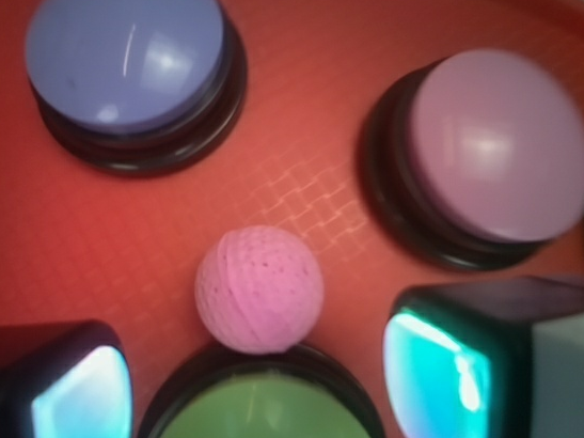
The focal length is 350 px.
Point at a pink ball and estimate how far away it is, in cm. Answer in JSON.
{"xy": [258, 288], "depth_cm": 10.0}
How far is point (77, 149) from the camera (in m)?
0.129
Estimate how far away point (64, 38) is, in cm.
11.1
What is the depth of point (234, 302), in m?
0.099
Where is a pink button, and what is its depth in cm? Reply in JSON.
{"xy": [501, 146], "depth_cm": 11.1}
